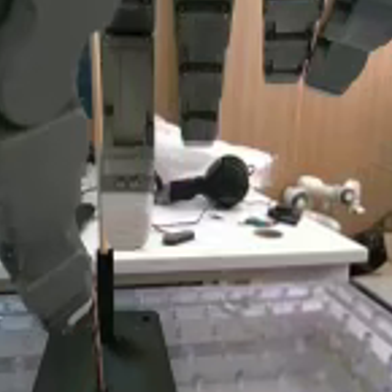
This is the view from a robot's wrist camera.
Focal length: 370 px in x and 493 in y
Is the gap between the camera and the blk peg at (106, 280) smaller than 1 foot? Yes
Estimate the real-world distance between the blk peg at (106, 280) and the wood-panel wall at (247, 120). Use feet. 8.0
How much farther into the scene does point (390, 104) lie than point (160, 209) in feet? 6.5
